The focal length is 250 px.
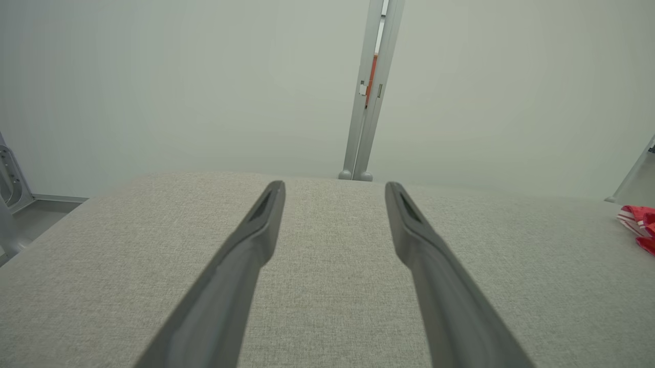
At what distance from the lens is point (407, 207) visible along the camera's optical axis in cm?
9.2

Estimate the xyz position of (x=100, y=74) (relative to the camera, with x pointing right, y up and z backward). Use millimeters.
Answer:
(-575, 260, -609)

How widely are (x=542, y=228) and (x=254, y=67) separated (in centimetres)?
67.7

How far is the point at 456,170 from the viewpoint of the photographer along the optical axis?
0.788 metres

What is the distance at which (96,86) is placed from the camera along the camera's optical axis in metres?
0.622

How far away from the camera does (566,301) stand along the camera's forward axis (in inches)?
10.01

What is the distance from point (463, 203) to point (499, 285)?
0.608 feet

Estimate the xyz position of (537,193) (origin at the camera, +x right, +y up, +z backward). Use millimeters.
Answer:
(728, -60, -839)

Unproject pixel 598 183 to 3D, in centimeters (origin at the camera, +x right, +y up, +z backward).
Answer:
(96.3, -2.7, -83.5)

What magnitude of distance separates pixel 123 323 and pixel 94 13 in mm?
719

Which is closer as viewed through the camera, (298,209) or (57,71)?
(298,209)

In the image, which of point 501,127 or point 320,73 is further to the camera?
point 501,127

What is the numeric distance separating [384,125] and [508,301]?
21.25 inches

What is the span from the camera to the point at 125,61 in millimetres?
600

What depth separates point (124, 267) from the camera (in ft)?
0.786

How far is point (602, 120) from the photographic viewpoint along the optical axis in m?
0.726

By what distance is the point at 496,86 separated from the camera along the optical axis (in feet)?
2.196

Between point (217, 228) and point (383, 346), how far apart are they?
21.6 centimetres

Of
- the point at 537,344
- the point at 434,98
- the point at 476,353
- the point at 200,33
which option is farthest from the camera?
the point at 434,98

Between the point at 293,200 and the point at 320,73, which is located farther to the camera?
the point at 320,73

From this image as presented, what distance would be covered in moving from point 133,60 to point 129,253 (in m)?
0.576

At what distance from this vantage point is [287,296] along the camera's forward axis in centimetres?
22.8

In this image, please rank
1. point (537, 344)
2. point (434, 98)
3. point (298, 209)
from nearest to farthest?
point (537, 344)
point (298, 209)
point (434, 98)
